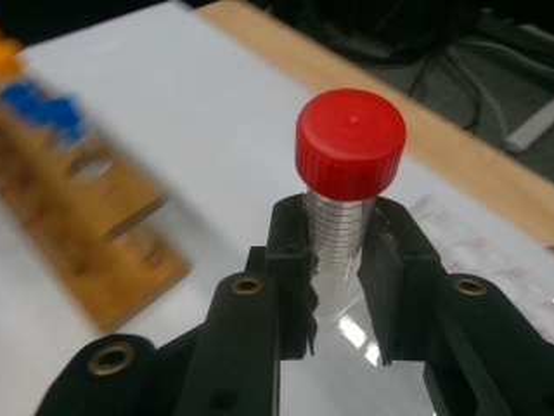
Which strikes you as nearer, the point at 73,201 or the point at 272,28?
the point at 73,201

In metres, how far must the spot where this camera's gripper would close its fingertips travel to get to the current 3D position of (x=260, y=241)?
0.176

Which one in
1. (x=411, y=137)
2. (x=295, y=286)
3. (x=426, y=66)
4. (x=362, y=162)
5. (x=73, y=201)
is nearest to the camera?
(x=362, y=162)

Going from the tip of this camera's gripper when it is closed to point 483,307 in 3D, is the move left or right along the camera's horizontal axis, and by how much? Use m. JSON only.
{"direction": "right", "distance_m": 0.020}

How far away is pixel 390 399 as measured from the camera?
0.219 metres

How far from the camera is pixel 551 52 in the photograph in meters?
1.597

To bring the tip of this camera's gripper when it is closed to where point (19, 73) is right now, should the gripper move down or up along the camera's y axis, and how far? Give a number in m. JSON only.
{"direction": "up", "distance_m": 0.080}

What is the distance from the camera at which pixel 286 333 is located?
0.265 ft

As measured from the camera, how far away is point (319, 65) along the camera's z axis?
46.6cm

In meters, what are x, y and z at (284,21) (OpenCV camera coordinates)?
(0.033, -0.735, 1.481)

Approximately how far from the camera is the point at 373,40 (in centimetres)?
148.2

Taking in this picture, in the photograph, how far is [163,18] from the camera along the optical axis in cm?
48.7

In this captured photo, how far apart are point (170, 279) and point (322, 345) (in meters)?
0.109

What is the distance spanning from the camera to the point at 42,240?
270 millimetres

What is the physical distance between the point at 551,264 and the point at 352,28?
4.638 ft

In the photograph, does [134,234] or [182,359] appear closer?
[182,359]

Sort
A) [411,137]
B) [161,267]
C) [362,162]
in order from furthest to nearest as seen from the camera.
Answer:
[411,137] > [161,267] > [362,162]

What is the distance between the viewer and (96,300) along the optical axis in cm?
24.1

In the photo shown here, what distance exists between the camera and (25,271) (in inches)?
10.64

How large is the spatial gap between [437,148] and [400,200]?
0.105m

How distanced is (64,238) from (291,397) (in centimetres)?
18.6

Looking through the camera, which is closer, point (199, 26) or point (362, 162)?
point (362, 162)

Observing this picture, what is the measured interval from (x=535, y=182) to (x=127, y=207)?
363mm

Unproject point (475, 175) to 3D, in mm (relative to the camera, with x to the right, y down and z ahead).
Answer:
(193, -31, 354)

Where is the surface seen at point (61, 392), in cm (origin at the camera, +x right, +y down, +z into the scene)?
(-2.9, 2.5, 5.3)

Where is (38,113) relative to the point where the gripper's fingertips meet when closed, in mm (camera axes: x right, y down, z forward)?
(-137, -55, 87)
